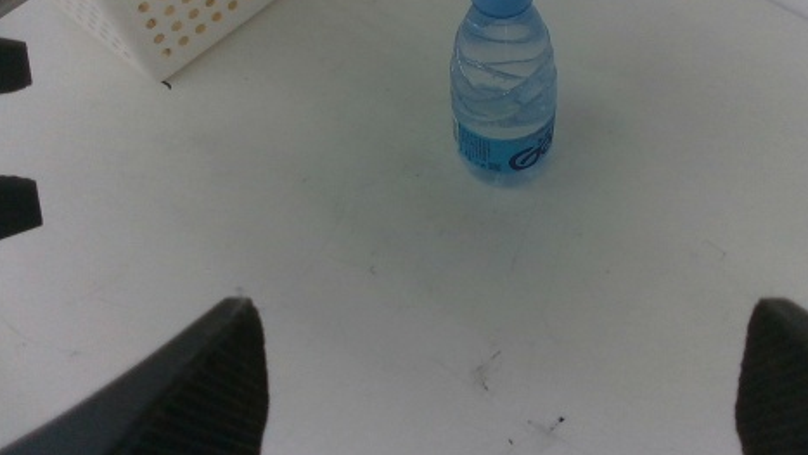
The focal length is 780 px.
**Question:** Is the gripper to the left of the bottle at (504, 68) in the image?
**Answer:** Yep

